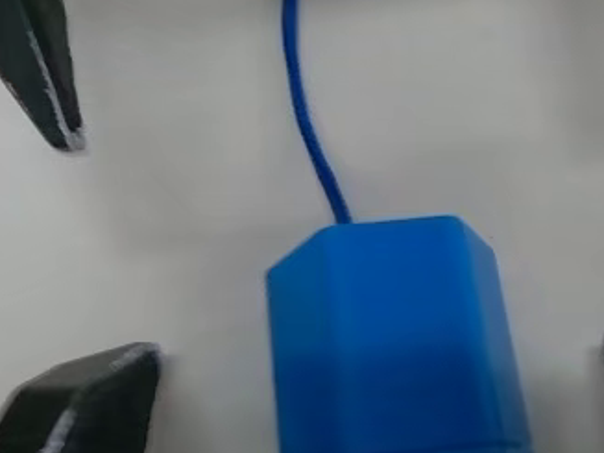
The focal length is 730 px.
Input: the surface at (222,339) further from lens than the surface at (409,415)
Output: Yes.
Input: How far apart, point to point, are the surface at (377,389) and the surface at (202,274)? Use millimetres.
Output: 39
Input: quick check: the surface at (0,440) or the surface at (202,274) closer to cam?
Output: surface at (0,440)
